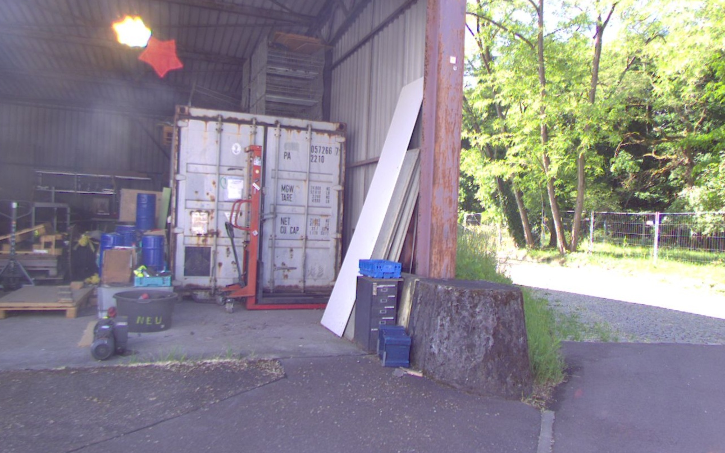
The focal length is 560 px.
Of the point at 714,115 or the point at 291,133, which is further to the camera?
the point at 714,115

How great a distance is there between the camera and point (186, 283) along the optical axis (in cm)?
770

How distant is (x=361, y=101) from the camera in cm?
858

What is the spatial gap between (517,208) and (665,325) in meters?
18.5

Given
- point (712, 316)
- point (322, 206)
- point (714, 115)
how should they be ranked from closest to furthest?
point (322, 206)
point (712, 316)
point (714, 115)

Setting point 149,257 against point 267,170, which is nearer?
point 149,257

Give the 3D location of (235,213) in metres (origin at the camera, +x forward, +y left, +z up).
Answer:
(7.86, 1.79, 0.18)

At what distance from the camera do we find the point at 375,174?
22.4ft

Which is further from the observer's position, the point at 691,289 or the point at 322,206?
the point at 691,289

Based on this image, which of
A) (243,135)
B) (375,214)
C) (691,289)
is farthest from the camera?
(691,289)

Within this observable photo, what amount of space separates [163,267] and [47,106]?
496 inches

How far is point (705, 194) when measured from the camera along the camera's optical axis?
115ft

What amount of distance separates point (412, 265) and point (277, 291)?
2.42 meters

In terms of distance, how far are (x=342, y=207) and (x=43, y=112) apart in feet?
41.0

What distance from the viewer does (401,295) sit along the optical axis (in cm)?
557

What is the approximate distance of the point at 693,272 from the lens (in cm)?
1577

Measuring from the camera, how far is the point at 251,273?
726 cm

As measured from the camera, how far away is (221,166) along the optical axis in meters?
7.80

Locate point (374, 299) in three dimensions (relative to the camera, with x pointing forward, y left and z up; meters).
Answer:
(5.33, -0.12, -0.67)

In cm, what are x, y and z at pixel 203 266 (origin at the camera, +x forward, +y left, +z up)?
(773, 220, -54)

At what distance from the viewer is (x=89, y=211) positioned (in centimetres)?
1640

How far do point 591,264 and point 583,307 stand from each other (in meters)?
11.4

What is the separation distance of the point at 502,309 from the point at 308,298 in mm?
2566
